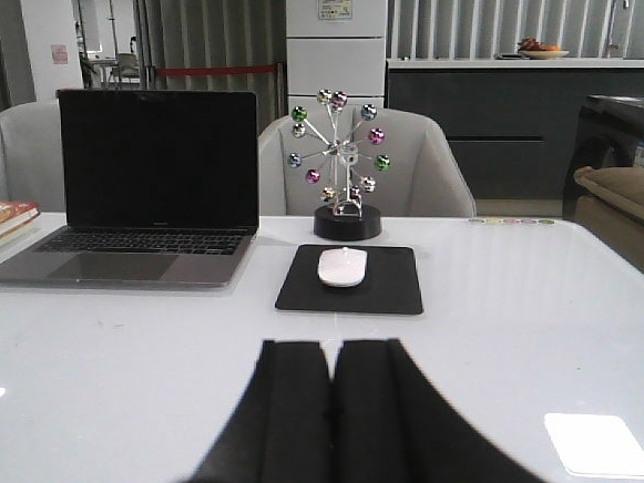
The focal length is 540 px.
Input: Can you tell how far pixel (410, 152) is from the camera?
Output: 105.2 cm
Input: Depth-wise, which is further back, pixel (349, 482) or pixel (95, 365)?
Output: Pixel (95, 365)
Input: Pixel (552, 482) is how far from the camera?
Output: 36.4 cm
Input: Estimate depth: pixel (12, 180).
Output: 119.6 cm
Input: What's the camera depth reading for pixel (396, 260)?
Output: 72.5 cm
